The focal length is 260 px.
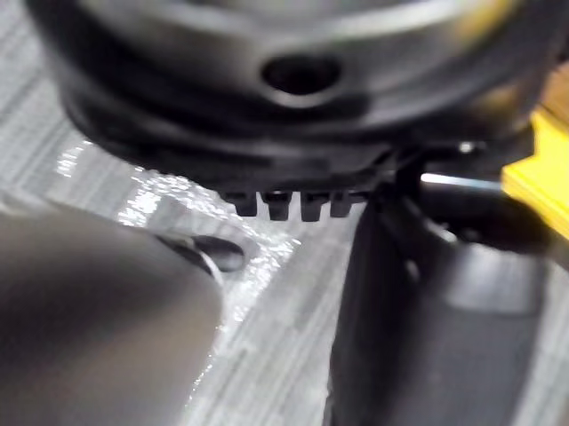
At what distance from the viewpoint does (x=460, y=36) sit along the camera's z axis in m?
0.036

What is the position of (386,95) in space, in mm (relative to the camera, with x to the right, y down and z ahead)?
(14, -21, 43)

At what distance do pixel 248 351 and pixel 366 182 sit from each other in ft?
1.929

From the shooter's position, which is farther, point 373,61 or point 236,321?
point 236,321

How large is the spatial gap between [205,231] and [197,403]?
354 millimetres

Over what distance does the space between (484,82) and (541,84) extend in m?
0.013

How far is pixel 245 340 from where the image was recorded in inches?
22.22

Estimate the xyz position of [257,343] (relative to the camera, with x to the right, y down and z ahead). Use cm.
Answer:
(-8.6, 25.4, 57.3)

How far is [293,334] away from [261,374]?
107 millimetres

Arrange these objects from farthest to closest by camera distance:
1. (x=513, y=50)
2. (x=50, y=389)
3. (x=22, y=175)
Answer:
(x=22, y=175), (x=50, y=389), (x=513, y=50)

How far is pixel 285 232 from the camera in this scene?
57.3cm

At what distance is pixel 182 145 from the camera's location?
0.052m

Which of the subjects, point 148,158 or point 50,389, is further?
point 50,389

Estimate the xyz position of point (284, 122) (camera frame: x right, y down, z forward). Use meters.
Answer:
(-0.002, -0.018, 0.046)

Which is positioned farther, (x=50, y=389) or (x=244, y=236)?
(x=244, y=236)

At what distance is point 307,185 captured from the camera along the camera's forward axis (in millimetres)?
72

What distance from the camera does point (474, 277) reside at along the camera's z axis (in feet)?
0.130

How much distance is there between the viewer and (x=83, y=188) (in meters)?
0.533

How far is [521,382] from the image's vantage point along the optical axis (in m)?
0.043

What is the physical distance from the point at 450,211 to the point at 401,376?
30 millimetres

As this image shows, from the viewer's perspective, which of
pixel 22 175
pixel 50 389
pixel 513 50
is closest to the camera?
pixel 513 50

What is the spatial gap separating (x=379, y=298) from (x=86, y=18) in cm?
6.5

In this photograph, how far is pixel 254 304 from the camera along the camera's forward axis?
1.851 ft
